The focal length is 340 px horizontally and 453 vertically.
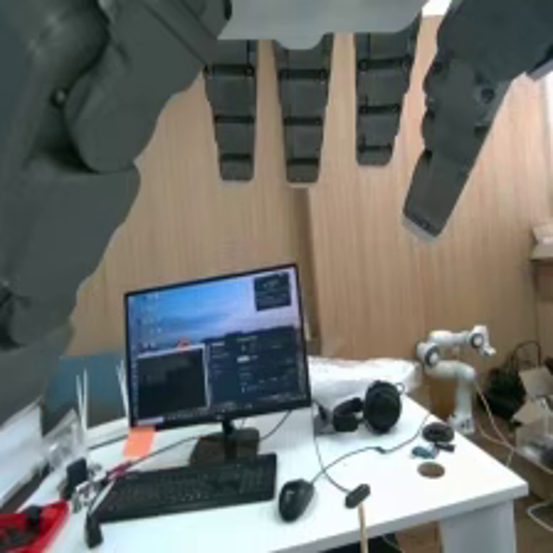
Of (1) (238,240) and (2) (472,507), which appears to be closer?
(2) (472,507)

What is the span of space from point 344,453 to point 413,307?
6.373ft

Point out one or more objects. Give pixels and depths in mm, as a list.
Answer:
- monitor [220,359]: 1007 mm

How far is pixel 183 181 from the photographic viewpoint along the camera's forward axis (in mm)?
2702

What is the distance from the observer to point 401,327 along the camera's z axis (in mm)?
2616

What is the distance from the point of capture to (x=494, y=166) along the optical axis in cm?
286.0

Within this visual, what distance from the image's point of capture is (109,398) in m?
2.265

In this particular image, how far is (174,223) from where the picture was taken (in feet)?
8.847

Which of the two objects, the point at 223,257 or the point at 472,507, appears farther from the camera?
the point at 223,257

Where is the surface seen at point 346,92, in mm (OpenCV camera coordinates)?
(519, -1075, 2630)

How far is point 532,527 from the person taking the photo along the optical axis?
1.674 m

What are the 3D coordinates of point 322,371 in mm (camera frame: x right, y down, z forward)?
(132, 229, 1069)

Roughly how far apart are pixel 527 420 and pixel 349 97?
2.055 m

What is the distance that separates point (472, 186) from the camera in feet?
9.284

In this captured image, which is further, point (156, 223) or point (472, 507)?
point (156, 223)

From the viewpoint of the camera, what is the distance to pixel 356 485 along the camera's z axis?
769 millimetres

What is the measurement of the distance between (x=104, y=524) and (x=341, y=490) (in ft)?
1.807

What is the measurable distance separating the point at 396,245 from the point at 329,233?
54.5 cm
